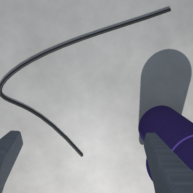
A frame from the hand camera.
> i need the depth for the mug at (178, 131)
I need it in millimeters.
It's roughly 278 mm from the lens.
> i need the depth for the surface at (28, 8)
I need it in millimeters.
It's roughly 287 mm from the lens.
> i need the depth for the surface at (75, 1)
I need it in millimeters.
It's roughly 292 mm from the lens.
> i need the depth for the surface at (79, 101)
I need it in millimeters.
It's roughly 344 mm from the lens.
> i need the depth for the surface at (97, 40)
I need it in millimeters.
It's roughly 315 mm from the lens.
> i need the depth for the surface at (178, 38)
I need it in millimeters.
It's roughly 333 mm from the lens.
